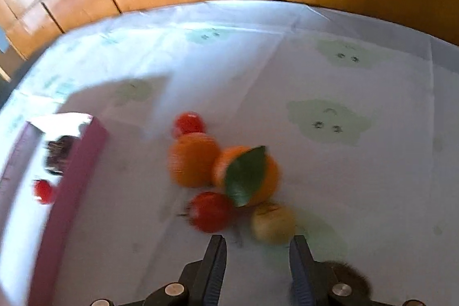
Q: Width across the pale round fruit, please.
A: About 28 mm, judging by the image.
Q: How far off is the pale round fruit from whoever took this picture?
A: I'd say 142 mm.
